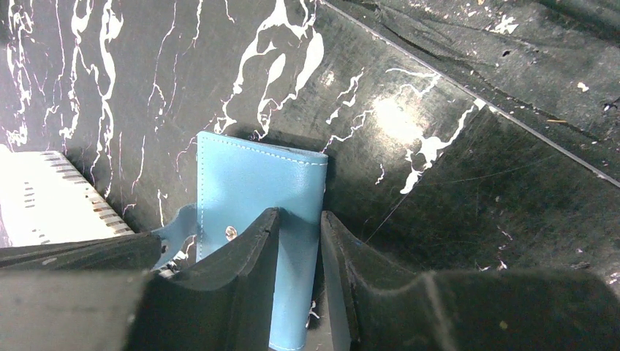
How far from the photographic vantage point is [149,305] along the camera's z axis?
3.4cm

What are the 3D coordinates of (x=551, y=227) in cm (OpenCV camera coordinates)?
(8.3, 1.7, 10.5)

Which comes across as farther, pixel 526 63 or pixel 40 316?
pixel 526 63

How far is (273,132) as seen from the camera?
0.158 m

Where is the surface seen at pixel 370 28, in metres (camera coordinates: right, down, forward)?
(0.026, -0.059, 0.124)

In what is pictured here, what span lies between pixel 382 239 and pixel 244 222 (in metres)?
0.067

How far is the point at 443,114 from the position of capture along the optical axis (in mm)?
115

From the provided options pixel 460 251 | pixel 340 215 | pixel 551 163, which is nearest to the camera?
pixel 551 163

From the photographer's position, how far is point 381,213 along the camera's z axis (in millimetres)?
137

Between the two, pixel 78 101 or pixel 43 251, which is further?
pixel 78 101

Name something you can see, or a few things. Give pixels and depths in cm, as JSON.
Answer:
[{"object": "teal card holder", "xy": [256, 175], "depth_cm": 14.8}]

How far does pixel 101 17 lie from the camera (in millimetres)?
217

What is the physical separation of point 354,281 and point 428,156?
0.233ft

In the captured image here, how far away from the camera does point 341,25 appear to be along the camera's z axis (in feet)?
0.421

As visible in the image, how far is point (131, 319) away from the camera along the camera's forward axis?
3.1 cm

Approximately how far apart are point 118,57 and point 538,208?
0.253m

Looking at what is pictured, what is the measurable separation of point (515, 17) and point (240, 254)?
120 millimetres

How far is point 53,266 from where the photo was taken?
0.116 m
